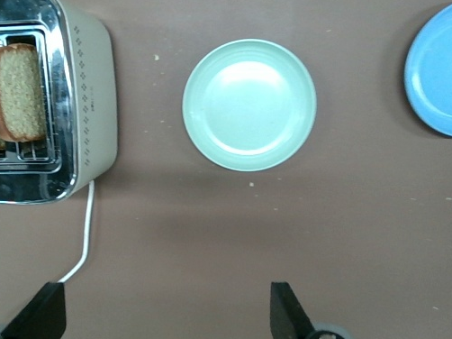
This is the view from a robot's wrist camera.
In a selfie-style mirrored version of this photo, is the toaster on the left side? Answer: No.
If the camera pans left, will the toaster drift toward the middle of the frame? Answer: Yes.
